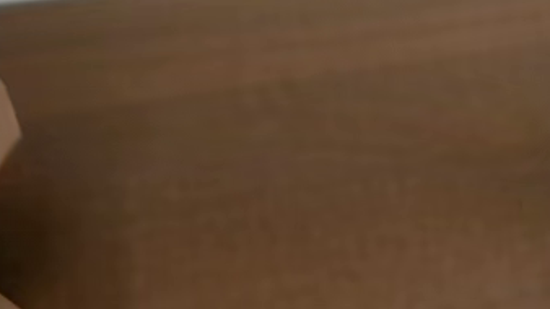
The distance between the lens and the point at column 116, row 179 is 41 cm.
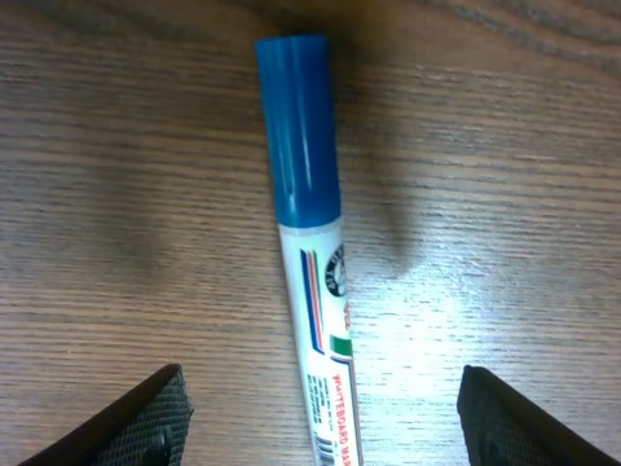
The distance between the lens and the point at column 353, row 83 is 10 cm.
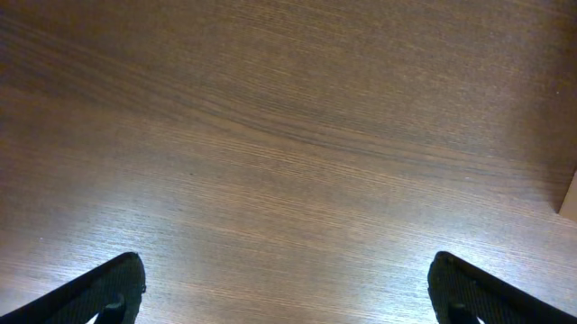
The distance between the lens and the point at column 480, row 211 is 30 cm.
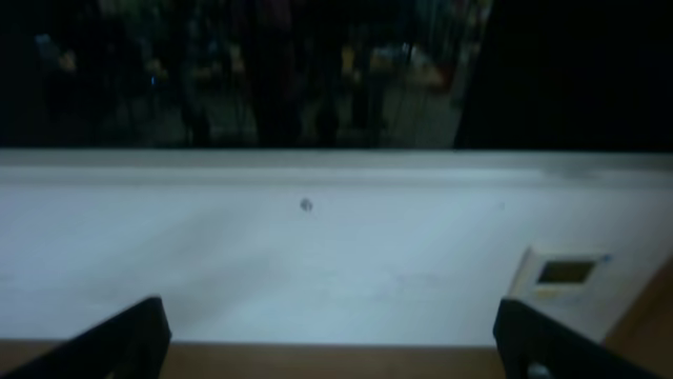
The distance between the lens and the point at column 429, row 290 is 59 cm.
